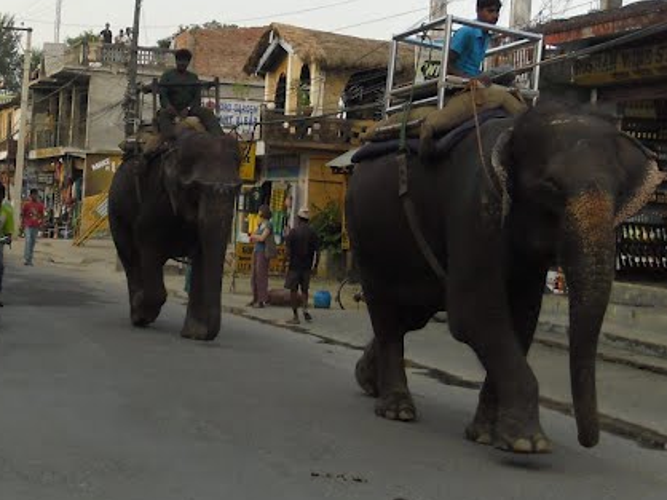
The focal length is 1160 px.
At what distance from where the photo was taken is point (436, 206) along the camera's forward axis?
7.94 m

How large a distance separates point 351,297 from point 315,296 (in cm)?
149

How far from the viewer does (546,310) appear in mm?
16618

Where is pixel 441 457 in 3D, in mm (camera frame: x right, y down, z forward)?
(638, 1244, 7172)

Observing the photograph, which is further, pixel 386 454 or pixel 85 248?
pixel 85 248

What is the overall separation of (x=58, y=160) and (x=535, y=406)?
50655 mm

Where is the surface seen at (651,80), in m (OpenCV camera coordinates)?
(4.33, -2.33, 16.27)

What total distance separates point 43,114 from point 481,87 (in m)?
54.7

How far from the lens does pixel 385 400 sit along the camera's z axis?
8640 millimetres

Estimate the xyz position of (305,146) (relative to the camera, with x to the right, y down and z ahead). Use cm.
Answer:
(-68, -247, 2764)

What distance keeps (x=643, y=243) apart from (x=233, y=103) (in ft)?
48.0

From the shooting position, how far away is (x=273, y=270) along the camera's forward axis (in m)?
27.7

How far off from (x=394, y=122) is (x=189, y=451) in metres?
3.29

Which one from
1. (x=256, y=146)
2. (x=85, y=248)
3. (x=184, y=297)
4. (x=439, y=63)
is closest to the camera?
(x=439, y=63)

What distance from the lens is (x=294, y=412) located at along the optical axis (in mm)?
8493

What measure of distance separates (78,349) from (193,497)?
592cm

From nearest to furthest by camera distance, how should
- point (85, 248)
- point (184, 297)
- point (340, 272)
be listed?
point (184, 297), point (340, 272), point (85, 248)

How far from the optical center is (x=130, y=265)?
47.9 feet

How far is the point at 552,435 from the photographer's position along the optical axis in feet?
27.9

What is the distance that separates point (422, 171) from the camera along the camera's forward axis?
817 cm

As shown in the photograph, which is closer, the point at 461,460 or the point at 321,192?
the point at 461,460

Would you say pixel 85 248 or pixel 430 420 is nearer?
pixel 430 420

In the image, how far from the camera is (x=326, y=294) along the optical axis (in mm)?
20428
